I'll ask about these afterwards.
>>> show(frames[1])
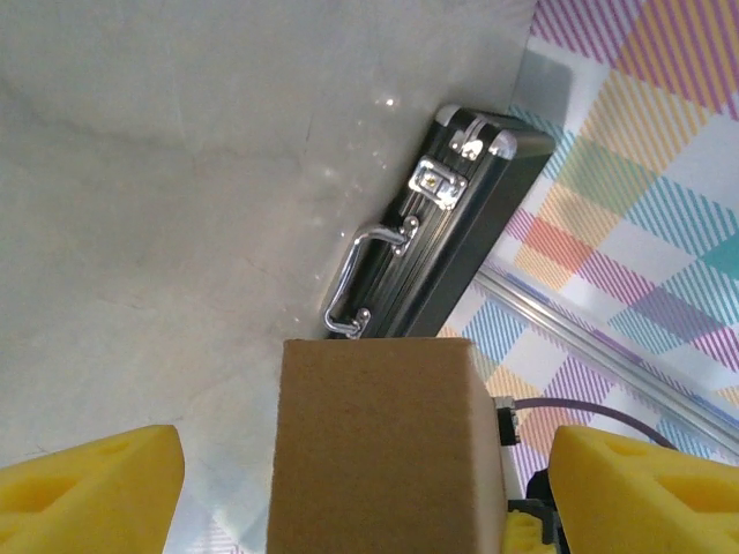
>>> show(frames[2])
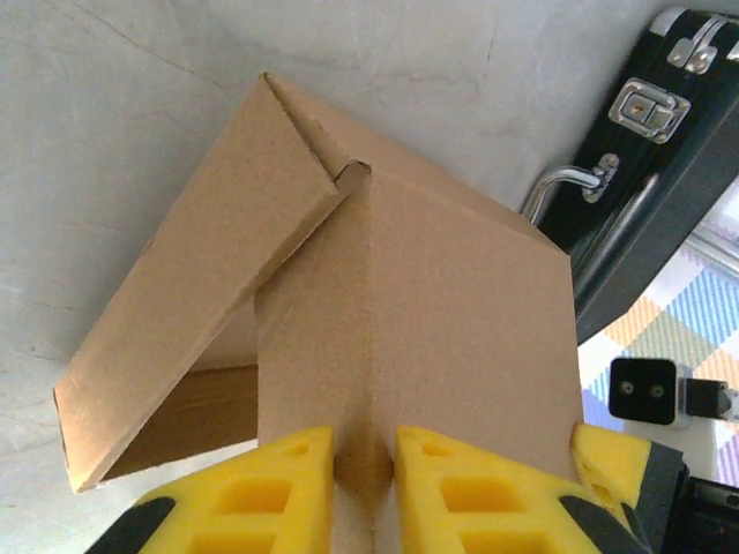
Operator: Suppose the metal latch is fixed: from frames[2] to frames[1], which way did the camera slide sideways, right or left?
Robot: right
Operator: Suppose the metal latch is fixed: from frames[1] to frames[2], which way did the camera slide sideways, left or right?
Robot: left
